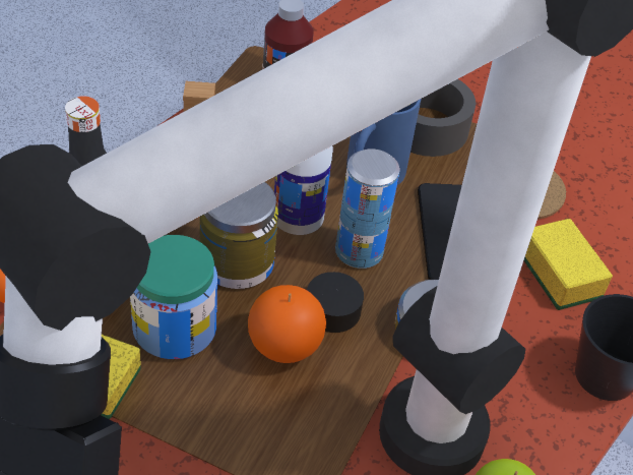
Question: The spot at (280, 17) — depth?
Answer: I'd estimate 125 centimeters.

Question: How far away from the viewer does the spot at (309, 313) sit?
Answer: It's 100 centimeters away.

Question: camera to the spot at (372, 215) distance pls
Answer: It's roughly 107 centimeters from the lens.

